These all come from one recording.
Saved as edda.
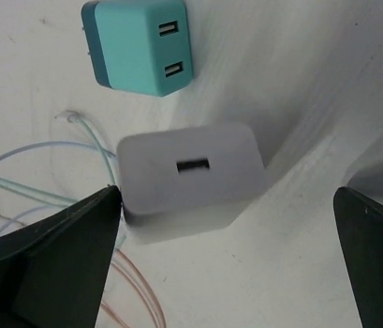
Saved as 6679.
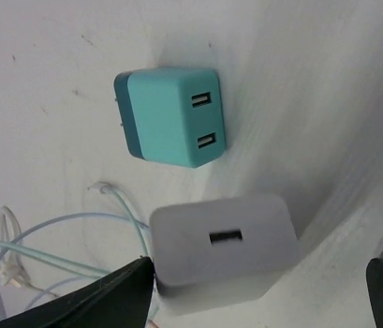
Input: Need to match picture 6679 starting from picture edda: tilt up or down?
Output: Up
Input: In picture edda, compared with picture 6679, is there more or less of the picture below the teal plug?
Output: More
